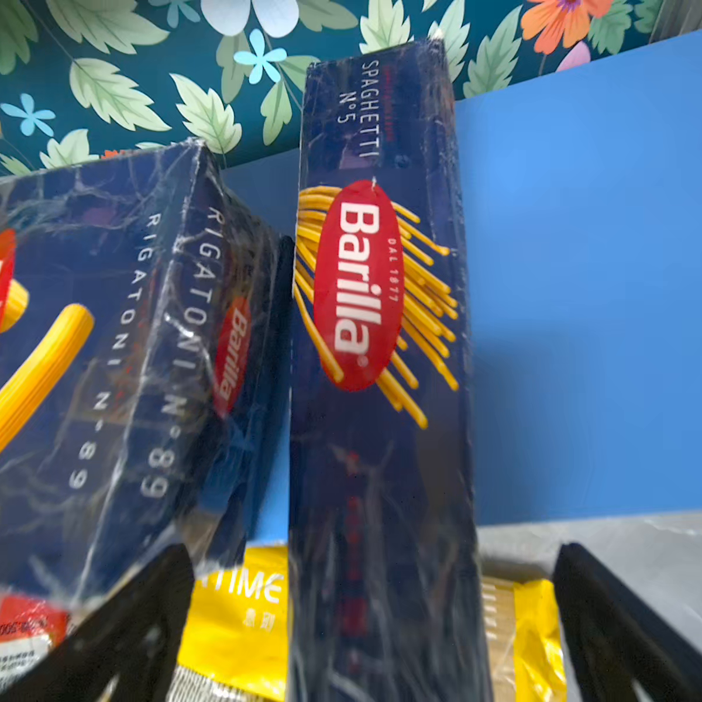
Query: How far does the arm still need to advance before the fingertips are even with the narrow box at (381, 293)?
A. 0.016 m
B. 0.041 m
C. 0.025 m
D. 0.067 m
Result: D. 0.067 m
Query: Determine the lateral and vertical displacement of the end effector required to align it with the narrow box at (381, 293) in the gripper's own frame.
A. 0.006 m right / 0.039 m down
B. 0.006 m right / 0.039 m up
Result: B. 0.006 m right / 0.039 m up
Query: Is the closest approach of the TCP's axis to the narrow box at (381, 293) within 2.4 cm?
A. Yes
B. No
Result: B. No
